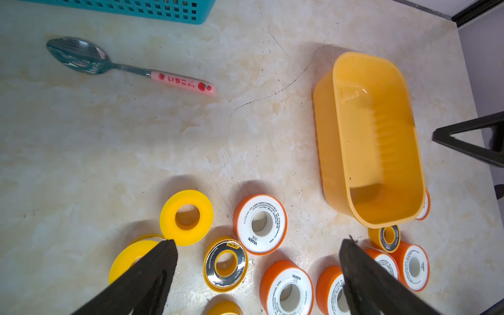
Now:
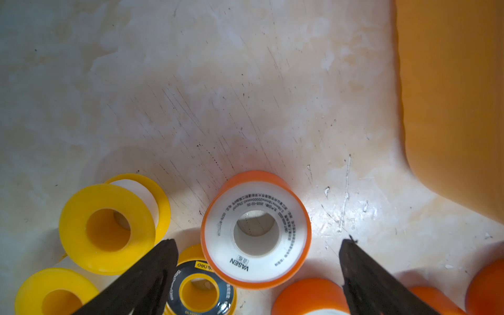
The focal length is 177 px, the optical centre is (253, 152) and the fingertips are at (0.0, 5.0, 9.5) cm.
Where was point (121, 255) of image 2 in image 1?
[192, 233]
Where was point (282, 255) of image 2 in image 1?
[273, 236]
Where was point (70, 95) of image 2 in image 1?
[169, 142]
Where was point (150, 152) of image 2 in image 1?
[206, 178]
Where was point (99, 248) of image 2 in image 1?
[181, 229]
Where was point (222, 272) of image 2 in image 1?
[244, 246]
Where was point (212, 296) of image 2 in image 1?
[233, 265]
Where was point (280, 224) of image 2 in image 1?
[273, 218]
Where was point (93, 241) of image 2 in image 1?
[177, 225]
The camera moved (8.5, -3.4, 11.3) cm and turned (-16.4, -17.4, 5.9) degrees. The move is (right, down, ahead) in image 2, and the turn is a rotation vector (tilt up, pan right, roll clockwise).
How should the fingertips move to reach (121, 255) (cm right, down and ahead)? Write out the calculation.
Same point in image 1: (192, 233)
Lens distortion: small
Corrected for the turn = (192, 233) rotated by (16.4, 17.4, -5.9) degrees = (256, 177)
Disparity in x = 256 − 121 = 135 px
Pixels from centre = 256 − 253 = 3 px
Depth = (focal length × move right − pixels from centre × move ahead) ÷ disparity = (177 × 8.5 − 3 × 11.3) ÷ 135 = (1504.5 − 33.9) ÷ 135 = 1470.6 ÷ 135 = 10.9 cm
Right of the camera ≈ -8.2 cm
Down from the camera ≈ 6.0 cm
From the fingertips = (right, down, depth) − fingertips = (-8.2, 6.0, 10.9) − (0.0, 5.0, 9.5) = (-8.2, 1.0, 1.4) cm
Between the fingers? no
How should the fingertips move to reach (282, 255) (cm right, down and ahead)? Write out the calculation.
Same point in image 1: (273, 236)
Lens distortion: small
Corrected for the turn = (273, 236) rotated by (16.4, 17.4, -5.9) degrees = (333, 179)
Disparity in y = 179 − 255 = -76 px
Pixels from centre = 179 − 152 = 27 px
Depth = (focal length × move down − pixels from centre × move ahead) ÷ disparity = (177 × (-3.4) − 27 × 11.3) ÷ (-76) = (-601.8 − 305.1) ÷ (-76) = -906.9 ÷ (-76) = 11.9 cm
Right of the camera ≈ 2.0 cm
Down from the camera ≈ 6.5 cm
From the fingertips = (right, down, depth) − fingertips = (2.0, 6.5, 11.9) − (0.0, 5.0, 9.5) = (2.0, 1.5, 2.4) cm
Between the fingers? no
